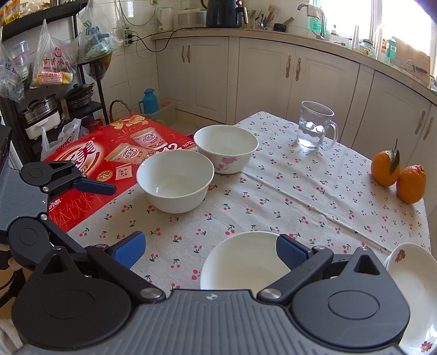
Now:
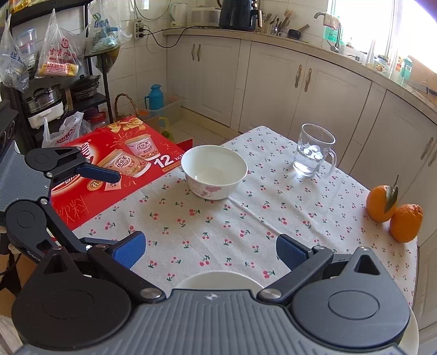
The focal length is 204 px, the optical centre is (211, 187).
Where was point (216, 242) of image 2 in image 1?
[238, 212]
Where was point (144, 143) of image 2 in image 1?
[149, 135]
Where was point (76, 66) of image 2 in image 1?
[71, 74]
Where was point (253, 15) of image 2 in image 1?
[238, 13]
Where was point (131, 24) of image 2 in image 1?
[119, 31]
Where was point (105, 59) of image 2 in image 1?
[98, 67]
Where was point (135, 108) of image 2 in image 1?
[131, 112]
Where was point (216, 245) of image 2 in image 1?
[238, 215]
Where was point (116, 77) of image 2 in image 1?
[108, 85]
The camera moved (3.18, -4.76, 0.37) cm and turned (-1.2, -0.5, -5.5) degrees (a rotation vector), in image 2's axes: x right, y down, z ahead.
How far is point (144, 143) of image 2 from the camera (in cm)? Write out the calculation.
In image 1: (149, 135)
Lens distortion: too large to triangulate
Estimated depth ≈ 51.2 cm
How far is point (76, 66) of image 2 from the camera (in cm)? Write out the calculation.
In image 1: (71, 74)
Lens distortion: too large to triangulate
Estimated depth ≈ 76.4 cm
